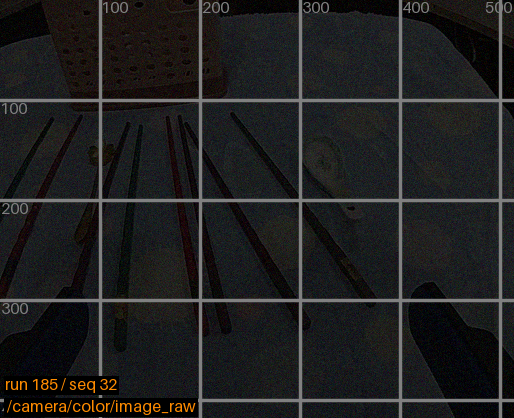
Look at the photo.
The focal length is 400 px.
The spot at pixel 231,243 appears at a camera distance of 30cm.
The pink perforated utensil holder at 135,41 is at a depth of 37cm.
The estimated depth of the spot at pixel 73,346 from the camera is 10cm.
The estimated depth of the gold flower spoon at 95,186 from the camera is 34cm.
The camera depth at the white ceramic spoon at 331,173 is 34cm.
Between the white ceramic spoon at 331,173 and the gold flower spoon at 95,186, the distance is 21cm.
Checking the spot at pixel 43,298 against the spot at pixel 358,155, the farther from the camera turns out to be the spot at pixel 358,155.
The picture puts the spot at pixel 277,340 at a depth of 25cm.
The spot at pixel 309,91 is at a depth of 43cm.
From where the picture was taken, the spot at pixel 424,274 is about 27cm away.
